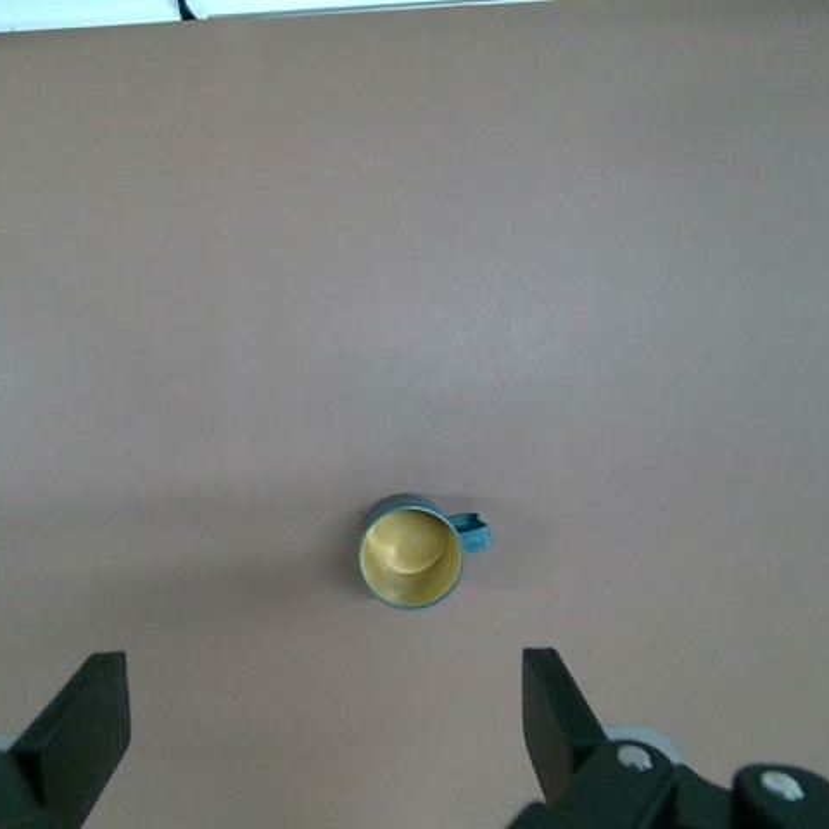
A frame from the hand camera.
**is the handle left of the jaws
A) No
B) Yes**
A)

**The cup — left of the gripper or not?
A) Yes
B) No**
B)

**how far do the fingers have to go forward to get to the handle
A) 8.6 inches
B) 15.4 inches**
B)

